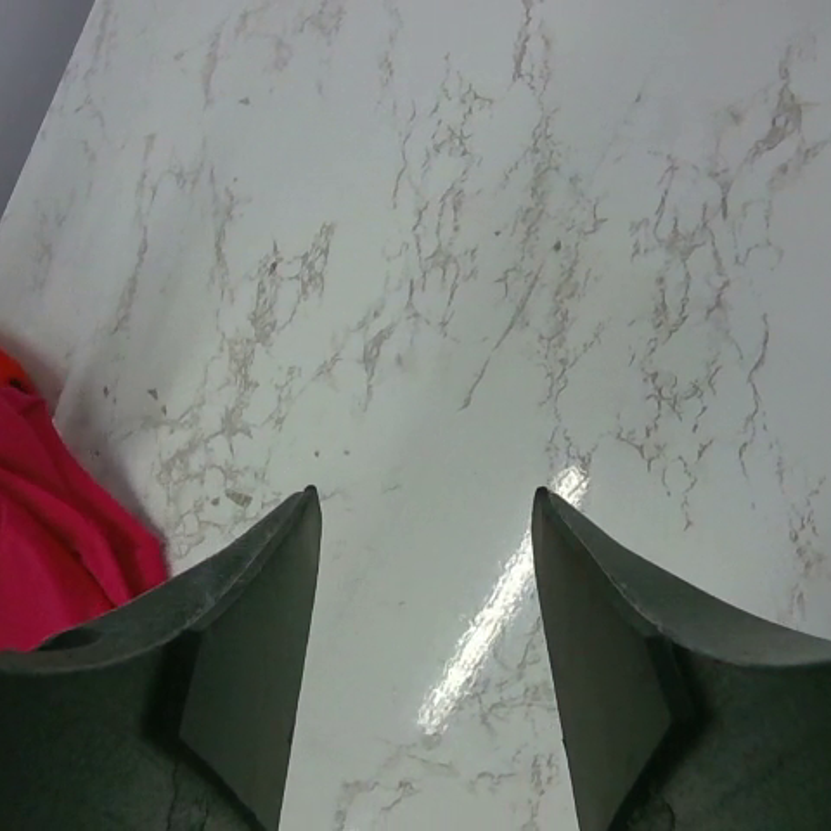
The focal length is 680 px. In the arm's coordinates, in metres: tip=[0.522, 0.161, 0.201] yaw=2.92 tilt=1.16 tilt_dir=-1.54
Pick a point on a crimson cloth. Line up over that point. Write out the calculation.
Crimson cloth: at (7, 549)
Where the gripper would land: (631, 539)
Gap right in the picture ≈ -0.384 m
Gap up in the picture ≈ 0.003 m
Picture right, in the arm's axes = (cos(yaw), sin(yaw)) = (cos(2.92), sin(2.92)) = (-0.976, 0.220)
Picture up, in the arm's axes = (-sin(yaw), cos(yaw)) = (-0.220, -0.976)
Move = gap right × picture right + gap up × picture up = -0.384 × (-0.976, 0.220) + 0.003 × (-0.220, -0.976) = (0.374, -0.087) m
New position = tip + move = (0.522, 0.161) + (0.374, -0.087) = (0.896, 0.074) m
Length of the move = √(0.374² + (-0.087)²) = 0.384 m
Lined up before moving (within 0.02 m)? 0.384 ≥ 0.02, so no
